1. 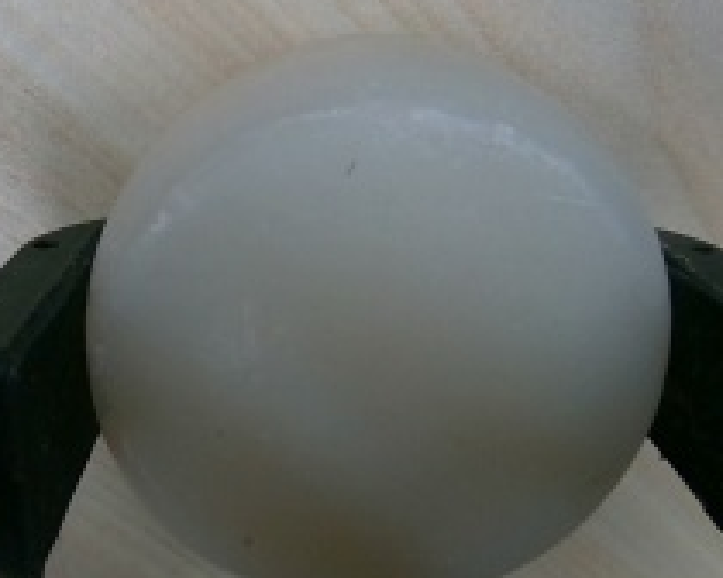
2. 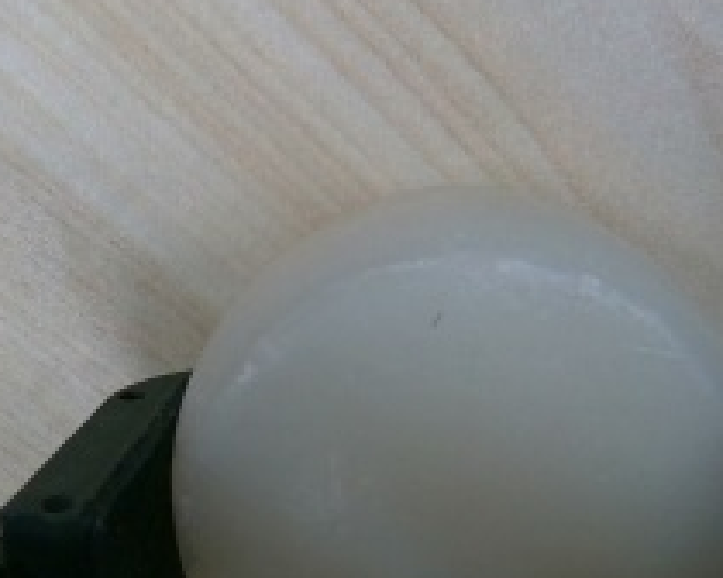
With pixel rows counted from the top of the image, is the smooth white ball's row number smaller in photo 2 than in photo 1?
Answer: No.
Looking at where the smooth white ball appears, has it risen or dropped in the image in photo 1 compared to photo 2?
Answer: Risen.
